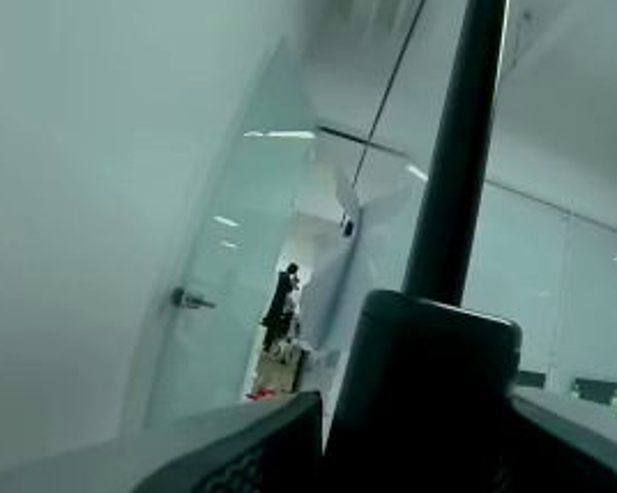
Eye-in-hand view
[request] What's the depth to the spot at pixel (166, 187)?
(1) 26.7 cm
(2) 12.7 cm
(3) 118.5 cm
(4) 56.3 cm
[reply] (3)
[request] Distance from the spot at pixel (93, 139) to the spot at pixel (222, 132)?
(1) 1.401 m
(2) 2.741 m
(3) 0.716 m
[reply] (3)
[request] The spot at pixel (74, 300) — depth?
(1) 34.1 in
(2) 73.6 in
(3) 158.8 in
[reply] (1)
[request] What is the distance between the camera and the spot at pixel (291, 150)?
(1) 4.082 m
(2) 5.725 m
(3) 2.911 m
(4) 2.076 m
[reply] (4)
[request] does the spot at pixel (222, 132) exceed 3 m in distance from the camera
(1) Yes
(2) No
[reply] (2)
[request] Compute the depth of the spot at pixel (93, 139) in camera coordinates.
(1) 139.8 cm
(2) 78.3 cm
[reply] (2)
